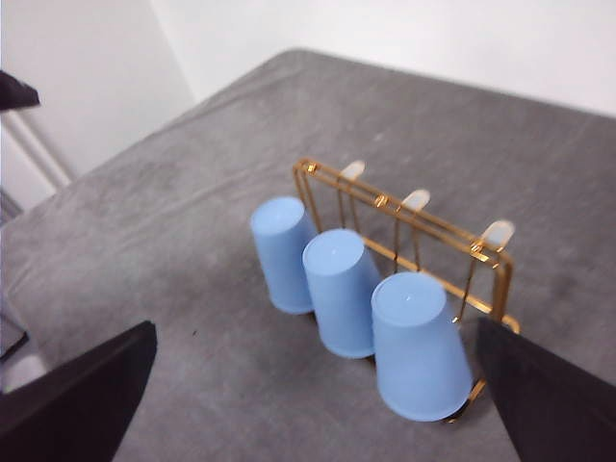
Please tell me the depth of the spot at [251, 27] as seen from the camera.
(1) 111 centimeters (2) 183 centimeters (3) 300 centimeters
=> 1
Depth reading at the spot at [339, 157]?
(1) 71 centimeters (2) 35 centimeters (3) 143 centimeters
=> 1
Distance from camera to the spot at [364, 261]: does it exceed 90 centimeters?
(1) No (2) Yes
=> 1
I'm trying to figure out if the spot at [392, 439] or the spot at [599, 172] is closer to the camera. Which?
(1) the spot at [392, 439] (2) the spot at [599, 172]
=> 1
